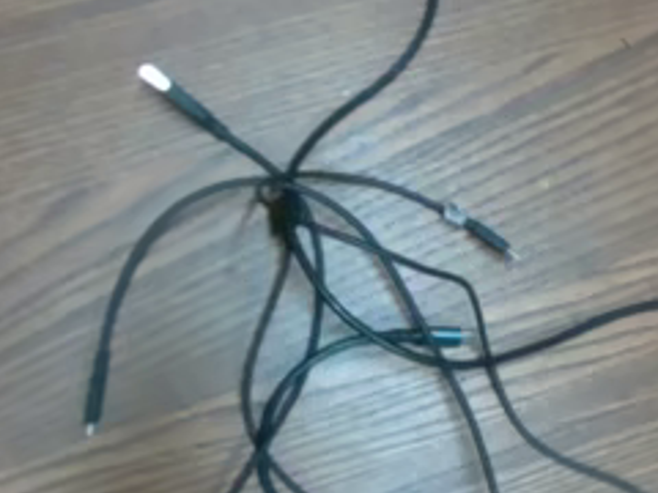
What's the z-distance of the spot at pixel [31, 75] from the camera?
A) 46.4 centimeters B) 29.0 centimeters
A) 46.4 centimeters
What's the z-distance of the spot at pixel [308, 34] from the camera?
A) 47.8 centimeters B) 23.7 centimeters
A) 47.8 centimeters
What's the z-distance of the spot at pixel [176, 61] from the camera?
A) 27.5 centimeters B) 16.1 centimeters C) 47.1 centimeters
C) 47.1 centimeters
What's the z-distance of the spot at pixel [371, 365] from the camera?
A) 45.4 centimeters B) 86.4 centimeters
A) 45.4 centimeters
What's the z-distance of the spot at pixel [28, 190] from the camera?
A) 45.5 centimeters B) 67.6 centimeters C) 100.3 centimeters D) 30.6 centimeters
A) 45.5 centimeters
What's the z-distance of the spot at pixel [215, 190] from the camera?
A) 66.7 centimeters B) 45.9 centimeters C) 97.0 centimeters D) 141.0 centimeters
B) 45.9 centimeters
